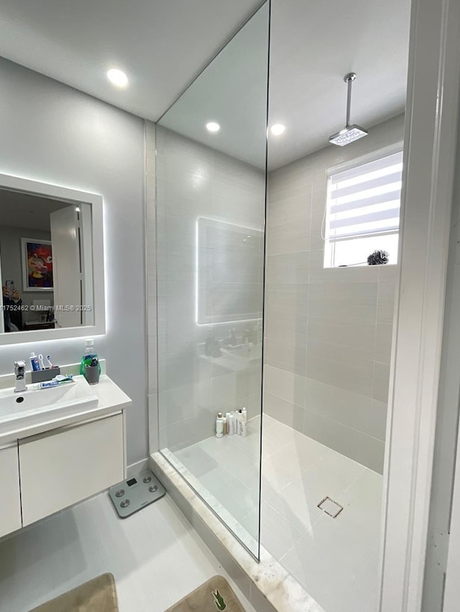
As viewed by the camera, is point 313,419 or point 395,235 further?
point 313,419

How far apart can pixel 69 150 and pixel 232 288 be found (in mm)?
1326

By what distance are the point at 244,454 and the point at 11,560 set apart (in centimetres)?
135

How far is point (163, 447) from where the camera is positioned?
209cm

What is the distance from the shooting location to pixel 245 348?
1936 mm

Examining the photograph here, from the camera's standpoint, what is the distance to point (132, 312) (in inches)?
76.3

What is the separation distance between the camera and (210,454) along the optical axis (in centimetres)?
201

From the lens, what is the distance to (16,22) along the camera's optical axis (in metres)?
1.22

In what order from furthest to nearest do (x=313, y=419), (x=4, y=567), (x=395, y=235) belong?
(x=313, y=419) > (x=395, y=235) > (x=4, y=567)

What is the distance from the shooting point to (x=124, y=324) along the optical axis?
1908 millimetres

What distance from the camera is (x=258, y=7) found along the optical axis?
3.70 feet

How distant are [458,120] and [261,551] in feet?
6.08

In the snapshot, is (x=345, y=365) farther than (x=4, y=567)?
Yes

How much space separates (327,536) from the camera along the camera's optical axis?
1513 millimetres

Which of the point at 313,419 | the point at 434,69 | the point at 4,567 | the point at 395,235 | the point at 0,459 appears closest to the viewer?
the point at 434,69

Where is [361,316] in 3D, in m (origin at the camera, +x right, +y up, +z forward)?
(0.99, -0.08, 2.01)

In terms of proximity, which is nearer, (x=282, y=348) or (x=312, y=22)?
(x=312, y=22)

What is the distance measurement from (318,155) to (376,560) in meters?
2.75

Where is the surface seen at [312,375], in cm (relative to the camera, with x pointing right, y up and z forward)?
(73, -61, 237)

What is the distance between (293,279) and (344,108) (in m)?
1.29

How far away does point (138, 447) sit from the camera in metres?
2.03

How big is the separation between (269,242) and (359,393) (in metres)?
1.61

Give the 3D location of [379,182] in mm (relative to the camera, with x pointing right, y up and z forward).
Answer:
(1097, 911, 1969)
